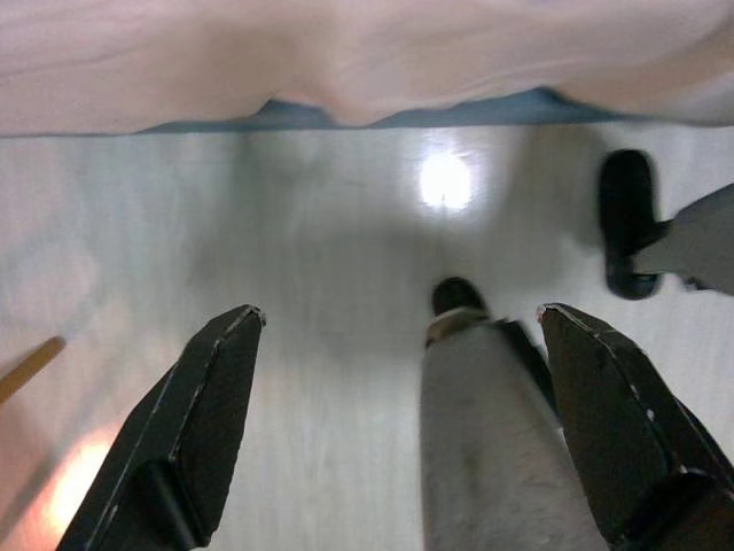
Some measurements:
> State how much farther from the camera the spot at pixel <124, 305> is than the spot at pixel <72, 23>.
approx. 435 millimetres
> State how much farther from the camera the spot at pixel <680, 340> is than the spot at pixel <478, 40>.
approx. 421 millimetres
> State how much farther from the camera the spot at pixel <286, 501> is than the spot at pixel <189, 397>.
approx. 620 millimetres
> Can you estimate how far the spot at pixel <680, 340> is from the spot at pixel <478, 40>?
approx. 591 millimetres
> What is the true 3D distance from the spot at pixel <189, 397> to the spot at pixel <72, 23>?
approx. 211 millimetres
> Give the depth of the spot at pixel <320, 502> relative to the camera.
approx. 693 millimetres
> If you stretched a string from the spot at pixel <320, 502> straight to the spot at pixel <124, 305>, how long would it be?
approx. 400 millimetres
